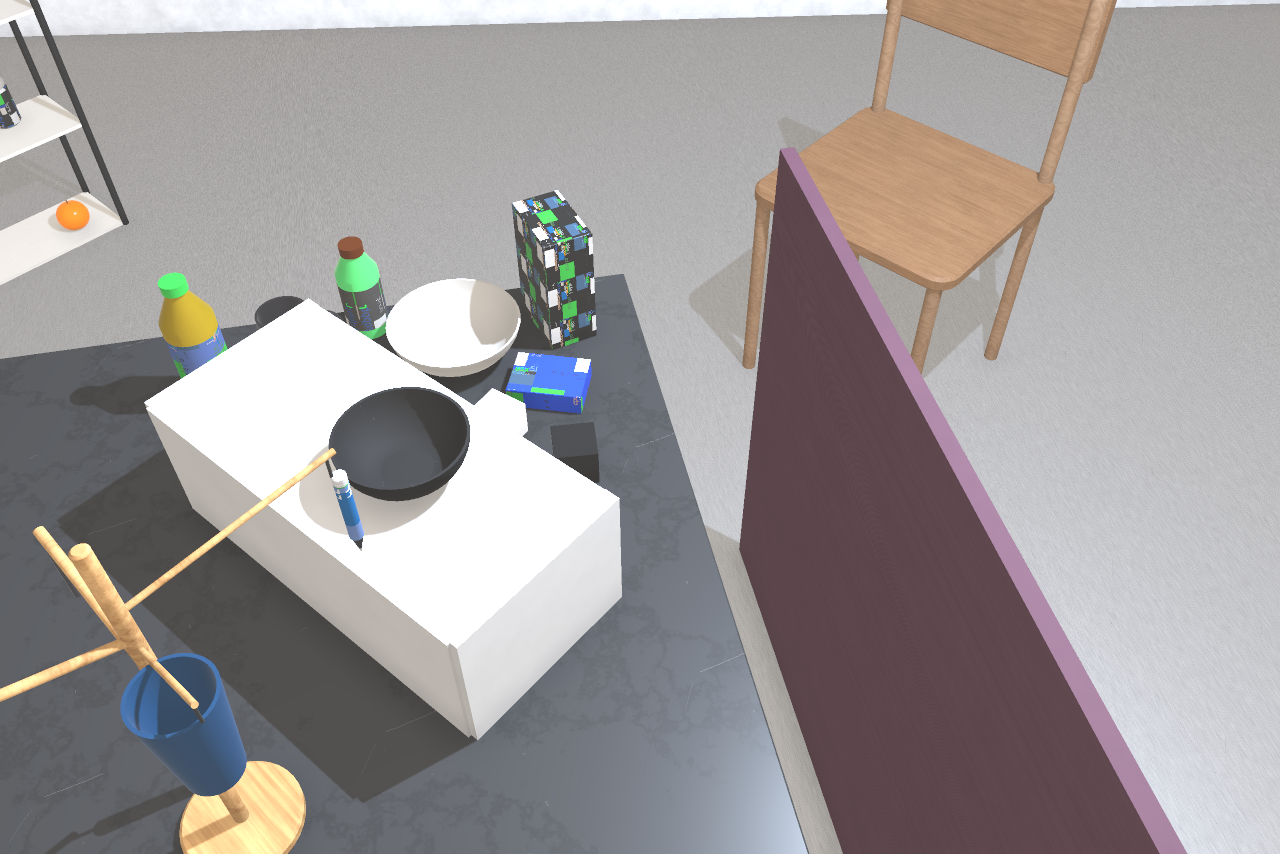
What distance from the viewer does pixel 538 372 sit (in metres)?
1.366

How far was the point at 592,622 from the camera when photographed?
3.753ft

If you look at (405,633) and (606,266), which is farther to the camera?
(606,266)

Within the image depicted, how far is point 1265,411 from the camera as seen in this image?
2339 mm

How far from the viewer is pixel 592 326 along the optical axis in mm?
1440

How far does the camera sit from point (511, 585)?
3.236ft

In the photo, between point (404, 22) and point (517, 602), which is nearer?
point (517, 602)

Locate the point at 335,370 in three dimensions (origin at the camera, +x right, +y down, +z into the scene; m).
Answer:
(-0.323, -0.060, 1.177)

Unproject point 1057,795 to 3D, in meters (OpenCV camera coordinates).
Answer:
(0.363, 0.321, 0.966)

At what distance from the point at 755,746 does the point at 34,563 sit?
2.614 feet

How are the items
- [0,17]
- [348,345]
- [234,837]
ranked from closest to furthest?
1. [234,837]
2. [348,345]
3. [0,17]

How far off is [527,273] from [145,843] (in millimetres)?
771

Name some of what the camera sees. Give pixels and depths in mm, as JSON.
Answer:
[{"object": "marker", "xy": [348, 507], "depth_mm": 871}, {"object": "bowl", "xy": [453, 326], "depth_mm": 1460}]

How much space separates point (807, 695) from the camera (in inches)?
69.36

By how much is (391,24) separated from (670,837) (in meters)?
3.105

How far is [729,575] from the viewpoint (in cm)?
205.5

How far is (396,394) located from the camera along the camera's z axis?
42.90 inches

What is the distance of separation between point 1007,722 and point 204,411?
84.9cm
